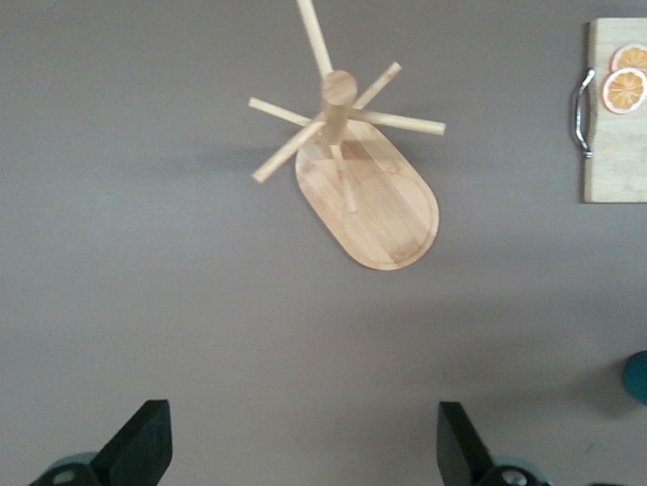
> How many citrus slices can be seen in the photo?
There are two citrus slices.
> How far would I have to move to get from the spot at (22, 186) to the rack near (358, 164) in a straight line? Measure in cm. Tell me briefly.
~44.0 centimetres
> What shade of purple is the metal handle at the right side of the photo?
It's silver, not purple.
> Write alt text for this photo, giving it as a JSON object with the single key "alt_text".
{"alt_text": "View from above of a wooden stand with several pegs on a grey surface, with a pale board at the right and two dark gripper fingers at the bottom."}
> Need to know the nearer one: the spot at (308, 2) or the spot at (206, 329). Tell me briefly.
The spot at (308, 2), I think.
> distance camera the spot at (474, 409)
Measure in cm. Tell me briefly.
I'd say 62.5 centimetres.
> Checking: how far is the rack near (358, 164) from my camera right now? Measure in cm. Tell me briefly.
The rack near (358, 164) sits about 59.5 centimetres away.
